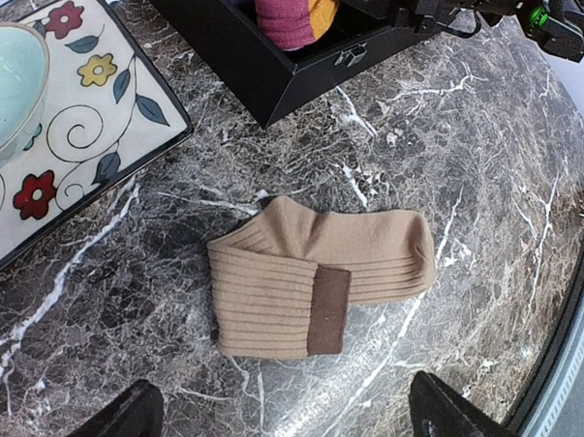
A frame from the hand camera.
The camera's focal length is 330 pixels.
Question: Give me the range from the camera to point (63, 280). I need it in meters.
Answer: Roughly 0.190 meters from the viewpoint.

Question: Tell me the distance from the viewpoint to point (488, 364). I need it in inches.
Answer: About 11.2 inches from the camera.

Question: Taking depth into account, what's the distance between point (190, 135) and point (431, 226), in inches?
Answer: My estimate is 8.9 inches.

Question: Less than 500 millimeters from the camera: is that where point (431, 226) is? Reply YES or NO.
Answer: YES

